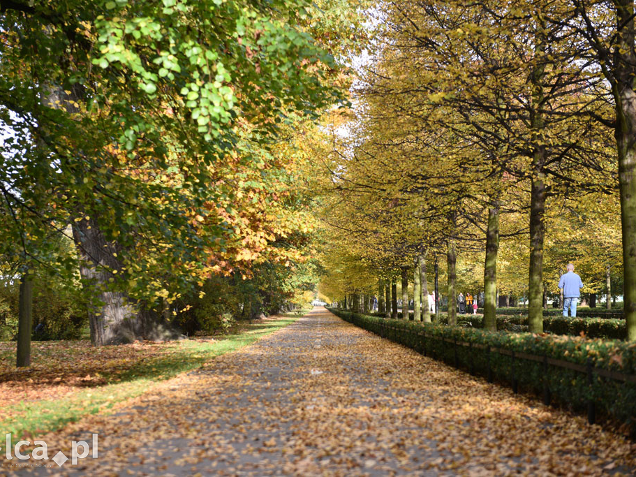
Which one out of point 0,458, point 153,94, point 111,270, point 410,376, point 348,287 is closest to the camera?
point 0,458

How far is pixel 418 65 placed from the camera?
1241 cm

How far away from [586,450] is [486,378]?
5050mm

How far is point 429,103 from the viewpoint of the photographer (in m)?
12.5

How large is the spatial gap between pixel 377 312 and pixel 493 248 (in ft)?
103

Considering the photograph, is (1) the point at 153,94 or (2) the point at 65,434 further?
(1) the point at 153,94

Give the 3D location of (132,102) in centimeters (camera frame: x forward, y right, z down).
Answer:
(857, -272, -199)

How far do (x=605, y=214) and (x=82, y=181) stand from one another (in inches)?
506

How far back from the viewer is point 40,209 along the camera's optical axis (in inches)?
378

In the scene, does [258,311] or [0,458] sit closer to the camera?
[0,458]

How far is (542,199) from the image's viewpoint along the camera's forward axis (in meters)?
13.2

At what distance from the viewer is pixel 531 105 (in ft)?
41.7

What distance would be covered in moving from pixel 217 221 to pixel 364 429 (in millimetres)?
6371

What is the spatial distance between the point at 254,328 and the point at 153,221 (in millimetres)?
24857

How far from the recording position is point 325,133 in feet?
70.9

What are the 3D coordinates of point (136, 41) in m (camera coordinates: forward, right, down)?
(7.68, -2.38, -2.58)

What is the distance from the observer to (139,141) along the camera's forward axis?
1018cm

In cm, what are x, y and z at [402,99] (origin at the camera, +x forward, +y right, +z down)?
(1280, 183, -301)

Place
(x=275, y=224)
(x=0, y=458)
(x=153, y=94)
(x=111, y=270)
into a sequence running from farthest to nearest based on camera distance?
1. (x=275, y=224)
2. (x=111, y=270)
3. (x=153, y=94)
4. (x=0, y=458)

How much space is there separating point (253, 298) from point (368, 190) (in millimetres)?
17618

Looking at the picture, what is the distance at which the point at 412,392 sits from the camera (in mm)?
9514

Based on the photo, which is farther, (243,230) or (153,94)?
(243,230)

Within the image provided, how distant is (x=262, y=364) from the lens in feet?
45.5
